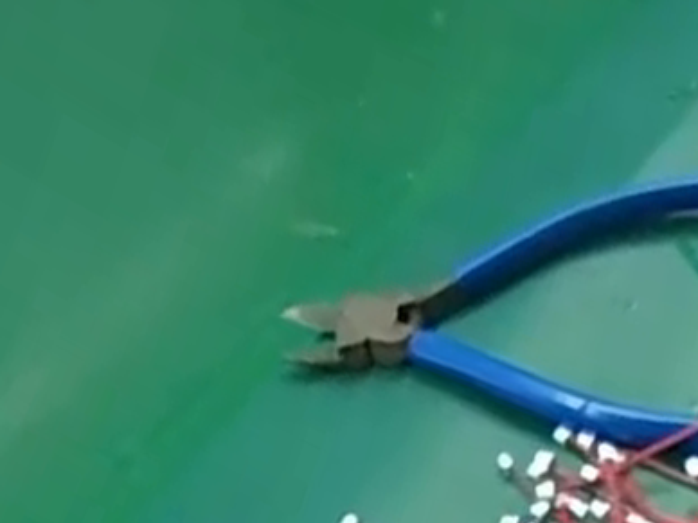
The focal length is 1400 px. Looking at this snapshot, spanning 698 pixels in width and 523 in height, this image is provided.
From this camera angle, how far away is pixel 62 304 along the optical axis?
1.08m

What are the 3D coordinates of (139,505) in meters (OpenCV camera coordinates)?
(-0.168, 0.197, 1.152)

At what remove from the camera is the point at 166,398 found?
3.722 feet

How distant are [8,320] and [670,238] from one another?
0.74 meters

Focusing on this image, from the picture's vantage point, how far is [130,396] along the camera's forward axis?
1128 mm

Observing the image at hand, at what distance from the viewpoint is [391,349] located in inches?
15.94

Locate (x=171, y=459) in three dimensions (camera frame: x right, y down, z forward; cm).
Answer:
(-14.2, 15.9, 114.6)

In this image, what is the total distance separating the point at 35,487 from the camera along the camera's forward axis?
1128mm

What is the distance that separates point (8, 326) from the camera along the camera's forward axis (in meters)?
1.08

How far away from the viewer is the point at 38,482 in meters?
1.13

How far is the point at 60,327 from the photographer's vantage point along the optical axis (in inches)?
43.12

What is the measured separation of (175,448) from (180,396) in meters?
0.04

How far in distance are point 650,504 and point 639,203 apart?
4.40 inches

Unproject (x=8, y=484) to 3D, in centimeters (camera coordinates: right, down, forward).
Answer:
(-26.5, 17.4, 112.4)

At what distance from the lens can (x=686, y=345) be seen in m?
0.40
